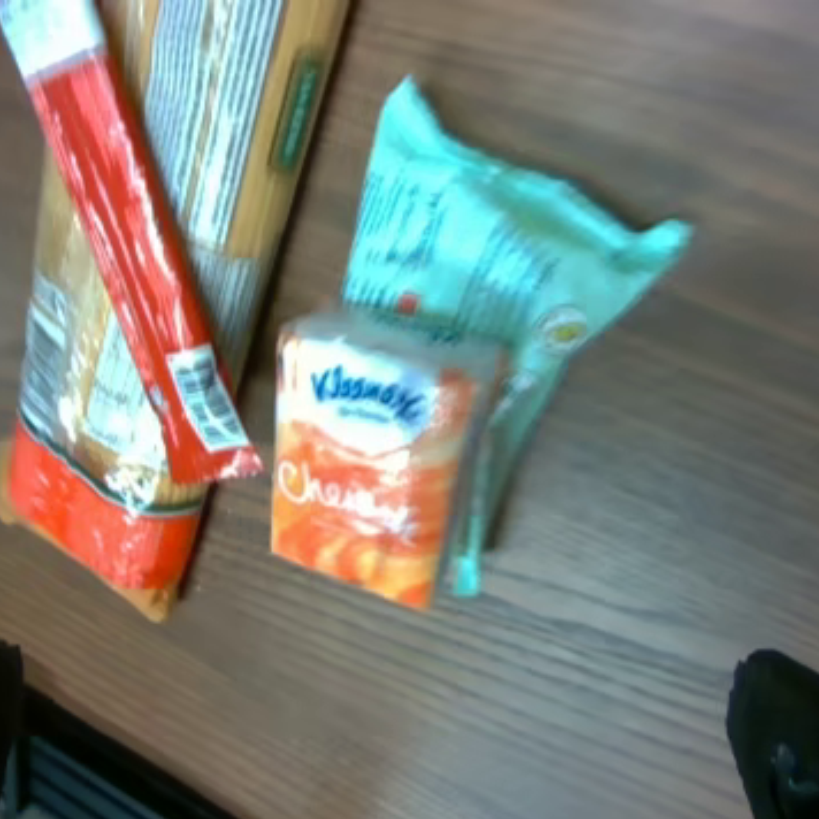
**Which direction, left or right, aligns the end effector with the teal wipes packet at (493, 256)?**
right

**how far till the fingertips are even with the teal wipes packet at (493, 256)**
0.108 metres

**In the wrist-mounted camera's picture, how far above or below the tool's aim does the teal wipes packet at (493, 256) appear?**
up by 0.030 metres

